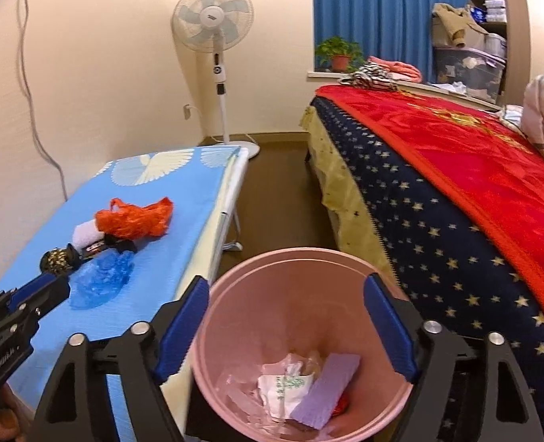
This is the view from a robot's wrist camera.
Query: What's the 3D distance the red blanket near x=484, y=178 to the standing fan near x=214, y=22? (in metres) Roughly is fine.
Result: 1.34 metres.
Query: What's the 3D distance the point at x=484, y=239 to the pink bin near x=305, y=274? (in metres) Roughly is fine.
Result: 0.24 metres.
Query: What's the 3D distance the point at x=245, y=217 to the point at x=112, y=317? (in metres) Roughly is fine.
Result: 0.79 metres.
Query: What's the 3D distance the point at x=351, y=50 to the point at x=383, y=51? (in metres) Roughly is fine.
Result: 0.51 metres.
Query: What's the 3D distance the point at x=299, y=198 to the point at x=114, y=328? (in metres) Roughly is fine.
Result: 0.98 metres.
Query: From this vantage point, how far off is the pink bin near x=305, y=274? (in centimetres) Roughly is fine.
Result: 34 centimetres.
